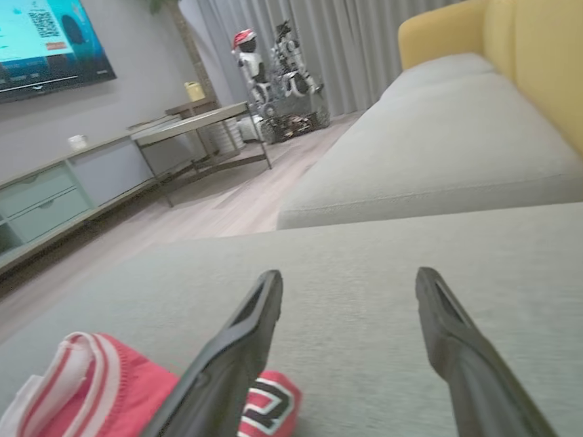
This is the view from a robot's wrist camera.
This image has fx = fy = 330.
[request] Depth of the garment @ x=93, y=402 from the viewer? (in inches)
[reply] 8.4 inches.
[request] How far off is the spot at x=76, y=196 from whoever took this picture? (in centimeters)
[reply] 220.5 centimeters.
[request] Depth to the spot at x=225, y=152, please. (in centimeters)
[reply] 343.2 centimeters.
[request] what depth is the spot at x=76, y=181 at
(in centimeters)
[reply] 220.4 centimeters.
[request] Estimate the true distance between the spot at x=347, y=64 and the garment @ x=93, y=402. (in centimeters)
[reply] 381.0 centimeters.
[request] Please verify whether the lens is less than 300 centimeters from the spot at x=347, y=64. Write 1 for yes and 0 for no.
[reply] 0
